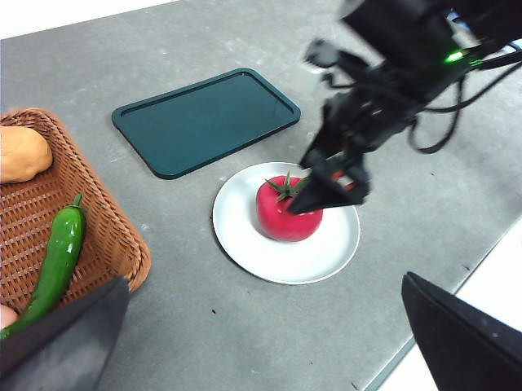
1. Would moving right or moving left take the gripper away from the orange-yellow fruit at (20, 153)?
right
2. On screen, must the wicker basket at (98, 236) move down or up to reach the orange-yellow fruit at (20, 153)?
up
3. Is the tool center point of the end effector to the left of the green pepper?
no
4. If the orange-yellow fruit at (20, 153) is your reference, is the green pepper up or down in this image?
down
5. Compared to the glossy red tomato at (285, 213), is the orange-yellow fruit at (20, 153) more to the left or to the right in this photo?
left
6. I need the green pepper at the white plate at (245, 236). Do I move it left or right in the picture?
right
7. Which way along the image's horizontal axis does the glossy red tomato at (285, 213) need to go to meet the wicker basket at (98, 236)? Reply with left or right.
left
